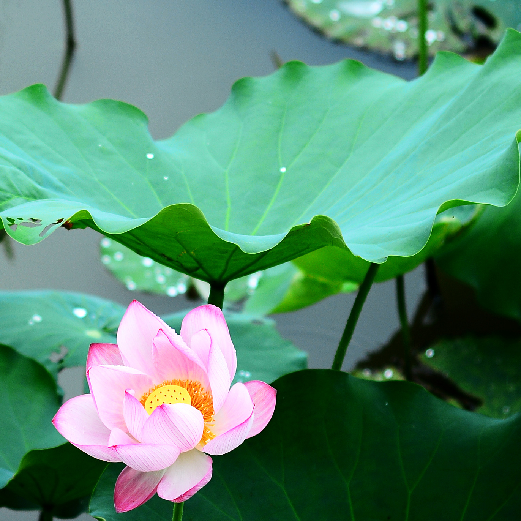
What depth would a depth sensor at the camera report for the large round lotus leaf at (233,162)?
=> about 4.9 feet
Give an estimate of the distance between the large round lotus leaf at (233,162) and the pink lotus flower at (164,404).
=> about 1.4 feet
